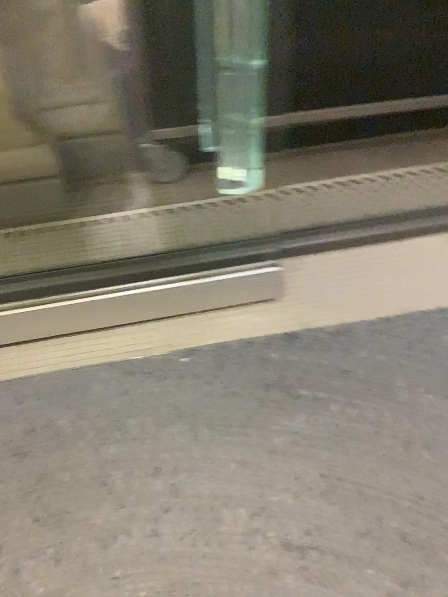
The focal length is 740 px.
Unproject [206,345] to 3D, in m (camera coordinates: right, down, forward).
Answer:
(-0.04, 0.11, 1.77)

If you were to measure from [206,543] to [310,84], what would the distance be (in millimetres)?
1309

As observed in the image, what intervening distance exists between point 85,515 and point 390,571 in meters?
0.60

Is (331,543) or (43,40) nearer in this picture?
(331,543)

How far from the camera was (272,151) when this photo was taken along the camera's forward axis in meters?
2.36

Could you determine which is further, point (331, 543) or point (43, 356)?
point (43, 356)

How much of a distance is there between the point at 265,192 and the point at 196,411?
2.83 feet

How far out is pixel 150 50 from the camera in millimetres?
2162

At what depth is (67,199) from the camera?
216 cm

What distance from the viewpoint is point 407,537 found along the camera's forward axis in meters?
1.41

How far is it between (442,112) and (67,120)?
1105 millimetres

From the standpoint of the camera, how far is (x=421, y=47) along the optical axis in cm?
205

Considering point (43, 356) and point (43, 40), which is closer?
point (43, 356)

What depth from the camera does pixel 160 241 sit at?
6.88 feet

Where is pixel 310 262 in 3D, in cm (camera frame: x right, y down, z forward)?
(23, -9, 194)

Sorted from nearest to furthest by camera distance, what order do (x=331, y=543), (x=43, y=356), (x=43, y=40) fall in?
(x=331, y=543), (x=43, y=356), (x=43, y=40)

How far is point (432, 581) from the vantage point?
1.35 metres

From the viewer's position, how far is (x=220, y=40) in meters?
1.99

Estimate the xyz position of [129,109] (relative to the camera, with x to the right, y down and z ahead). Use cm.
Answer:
(-28, -57, 221)

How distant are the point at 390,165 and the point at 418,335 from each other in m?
0.73

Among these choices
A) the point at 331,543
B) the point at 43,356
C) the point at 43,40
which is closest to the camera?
the point at 331,543

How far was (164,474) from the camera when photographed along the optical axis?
1.52m

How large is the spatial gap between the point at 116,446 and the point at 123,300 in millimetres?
375
